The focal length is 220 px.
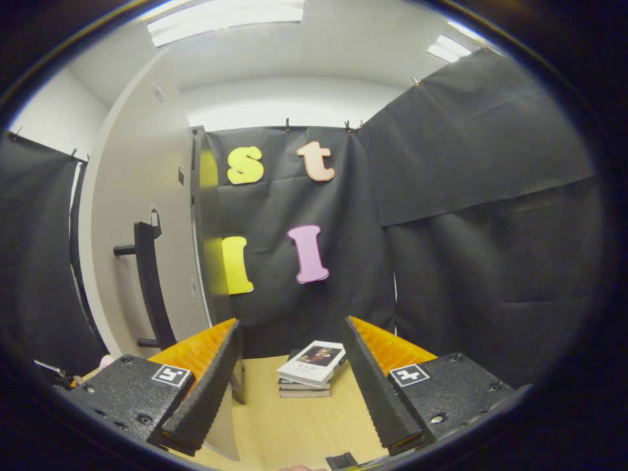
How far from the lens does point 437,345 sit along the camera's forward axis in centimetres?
70.6

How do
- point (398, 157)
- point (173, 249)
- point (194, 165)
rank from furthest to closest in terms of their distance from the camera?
1. point (398, 157)
2. point (194, 165)
3. point (173, 249)

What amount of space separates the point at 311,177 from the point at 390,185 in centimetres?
39.6

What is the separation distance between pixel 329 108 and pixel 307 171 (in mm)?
576

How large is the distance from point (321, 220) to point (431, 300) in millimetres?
661

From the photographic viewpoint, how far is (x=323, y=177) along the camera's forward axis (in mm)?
1028

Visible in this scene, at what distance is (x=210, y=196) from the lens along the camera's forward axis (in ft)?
1.93

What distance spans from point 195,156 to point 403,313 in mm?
1131

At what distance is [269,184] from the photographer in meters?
1.00

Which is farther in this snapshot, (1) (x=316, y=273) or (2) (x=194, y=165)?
(1) (x=316, y=273)

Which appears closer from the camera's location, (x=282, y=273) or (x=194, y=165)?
(x=194, y=165)

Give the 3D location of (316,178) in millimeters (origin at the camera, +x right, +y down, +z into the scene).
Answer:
(16, -329, 1024)

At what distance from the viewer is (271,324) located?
0.89 meters

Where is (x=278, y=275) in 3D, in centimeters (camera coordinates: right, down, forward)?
(-16.1, 20.6, 93.1)

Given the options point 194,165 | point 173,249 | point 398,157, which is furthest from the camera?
point 398,157

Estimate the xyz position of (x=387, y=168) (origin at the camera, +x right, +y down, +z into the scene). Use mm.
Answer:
(366, -369, 933)

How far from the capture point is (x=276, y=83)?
110.7 centimetres

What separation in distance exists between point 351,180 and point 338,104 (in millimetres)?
645

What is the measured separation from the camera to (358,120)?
3.636 feet

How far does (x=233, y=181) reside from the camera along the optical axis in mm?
973

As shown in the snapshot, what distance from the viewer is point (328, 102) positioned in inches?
43.86

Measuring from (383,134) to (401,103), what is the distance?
0.23m

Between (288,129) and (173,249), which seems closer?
(173,249)
